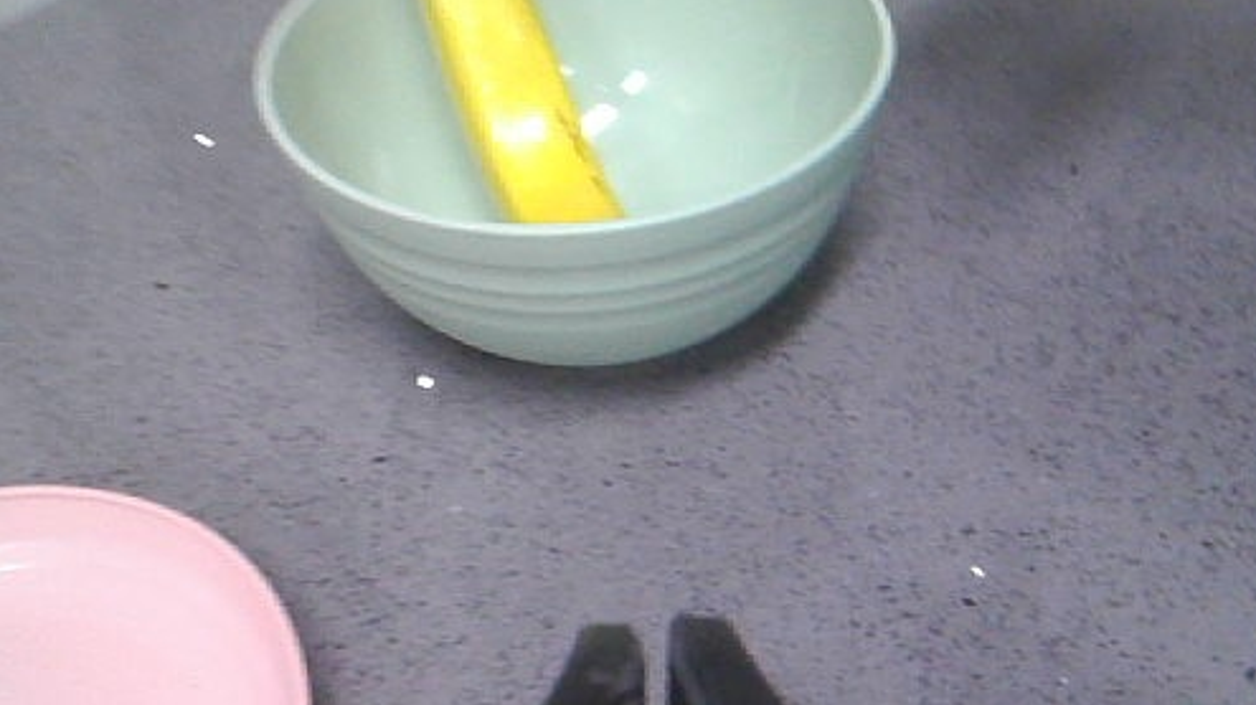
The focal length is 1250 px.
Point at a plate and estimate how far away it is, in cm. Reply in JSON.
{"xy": [72, 701], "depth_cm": 33.4}
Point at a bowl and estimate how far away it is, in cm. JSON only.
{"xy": [726, 46], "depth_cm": 46.2}
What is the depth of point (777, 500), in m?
0.38
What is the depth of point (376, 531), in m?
0.38
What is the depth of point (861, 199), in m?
0.48
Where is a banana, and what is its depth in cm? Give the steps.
Position in the image: (501, 62)
Opposite edges: (443, 66), (544, 25)
Size in pixels = √((544 - 443)² + (66 - 25)²) = 109 px
Physical size ≈ 3.7 cm
Distance from the camera = focal length · physical size / size in pixels = 1250 · 3.7 / 109 = 42.4 cm
